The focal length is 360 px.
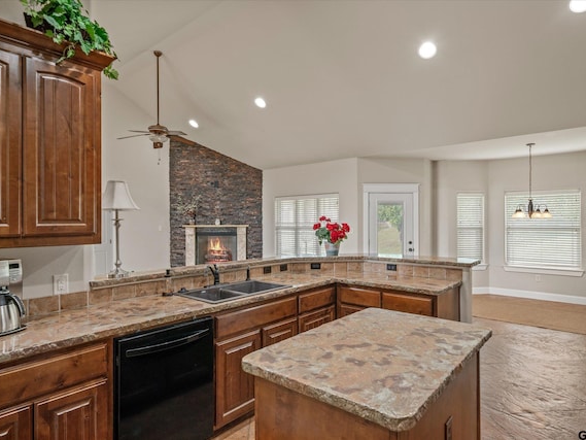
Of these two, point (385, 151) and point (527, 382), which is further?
point (385, 151)

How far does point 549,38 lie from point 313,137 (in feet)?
11.3

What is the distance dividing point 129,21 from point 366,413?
467 centimetres

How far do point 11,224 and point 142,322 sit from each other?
852 mm

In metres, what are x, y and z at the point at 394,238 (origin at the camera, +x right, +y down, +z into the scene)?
(1.92, 0.35, 6.68)

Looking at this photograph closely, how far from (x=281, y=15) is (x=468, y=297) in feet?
11.6

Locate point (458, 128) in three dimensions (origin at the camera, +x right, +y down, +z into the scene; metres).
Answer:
(2.34, -1.30, 5.00)

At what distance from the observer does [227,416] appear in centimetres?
252

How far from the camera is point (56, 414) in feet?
5.85

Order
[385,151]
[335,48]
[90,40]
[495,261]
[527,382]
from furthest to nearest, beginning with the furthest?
[495,261], [385,151], [335,48], [527,382], [90,40]

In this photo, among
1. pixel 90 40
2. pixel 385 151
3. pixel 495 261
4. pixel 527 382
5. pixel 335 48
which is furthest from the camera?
pixel 495 261

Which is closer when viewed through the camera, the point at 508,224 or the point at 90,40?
the point at 90,40

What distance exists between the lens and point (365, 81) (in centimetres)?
452

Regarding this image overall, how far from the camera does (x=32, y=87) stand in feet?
6.38

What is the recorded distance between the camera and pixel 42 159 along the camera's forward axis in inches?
78.0

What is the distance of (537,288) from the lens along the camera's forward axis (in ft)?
22.3

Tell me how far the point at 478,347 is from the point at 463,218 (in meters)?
6.29

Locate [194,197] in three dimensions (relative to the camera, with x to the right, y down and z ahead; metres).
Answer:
(-2.19, -0.50, 7.93)

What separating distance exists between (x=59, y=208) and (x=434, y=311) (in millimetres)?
2815

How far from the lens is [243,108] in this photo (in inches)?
230

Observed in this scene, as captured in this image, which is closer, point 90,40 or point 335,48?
point 90,40

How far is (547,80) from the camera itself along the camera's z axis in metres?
3.86

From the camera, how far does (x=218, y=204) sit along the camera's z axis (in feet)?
26.8
